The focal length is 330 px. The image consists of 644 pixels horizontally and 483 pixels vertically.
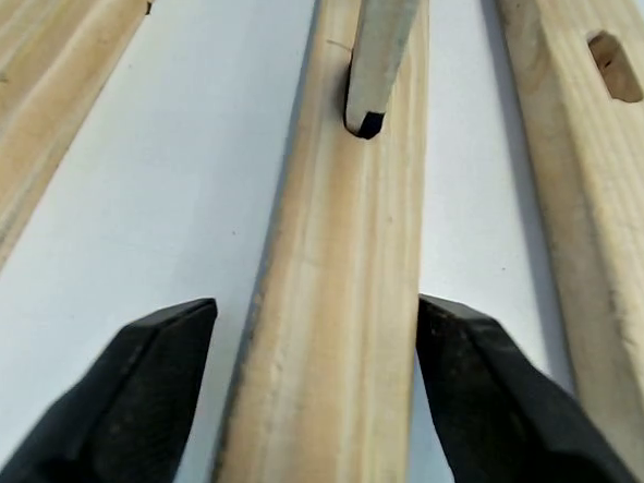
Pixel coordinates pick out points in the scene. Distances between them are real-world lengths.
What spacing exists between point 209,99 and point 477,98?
0.384ft

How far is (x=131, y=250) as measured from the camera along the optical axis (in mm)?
116

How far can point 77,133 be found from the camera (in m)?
0.138

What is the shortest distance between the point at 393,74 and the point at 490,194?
0.075 meters

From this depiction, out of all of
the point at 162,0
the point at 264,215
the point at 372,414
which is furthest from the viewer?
the point at 162,0

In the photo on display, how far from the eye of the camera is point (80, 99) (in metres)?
0.139

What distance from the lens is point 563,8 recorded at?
0.484 ft

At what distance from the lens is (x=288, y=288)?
0.270ft

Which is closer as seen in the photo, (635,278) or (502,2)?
(635,278)

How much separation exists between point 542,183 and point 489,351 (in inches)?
3.75

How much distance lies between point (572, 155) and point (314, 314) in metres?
0.105

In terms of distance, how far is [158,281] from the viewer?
111 mm

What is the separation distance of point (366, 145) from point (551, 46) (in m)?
0.098

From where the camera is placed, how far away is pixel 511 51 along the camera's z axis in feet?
0.542

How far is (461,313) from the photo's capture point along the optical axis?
0.072 meters

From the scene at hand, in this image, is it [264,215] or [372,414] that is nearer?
[372,414]

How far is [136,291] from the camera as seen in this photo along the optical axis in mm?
110

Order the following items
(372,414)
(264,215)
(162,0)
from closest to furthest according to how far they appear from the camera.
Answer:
(372,414) → (264,215) → (162,0)

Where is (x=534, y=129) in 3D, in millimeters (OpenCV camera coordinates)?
(86, -45, 139)

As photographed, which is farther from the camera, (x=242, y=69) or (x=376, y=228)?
(x=242, y=69)

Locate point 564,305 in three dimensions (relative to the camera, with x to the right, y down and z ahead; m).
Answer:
(0.080, 0.021, 0.108)

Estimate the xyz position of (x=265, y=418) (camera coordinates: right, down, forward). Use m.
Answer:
(-0.012, 0.039, 0.069)

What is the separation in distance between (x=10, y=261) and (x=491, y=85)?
20.5cm
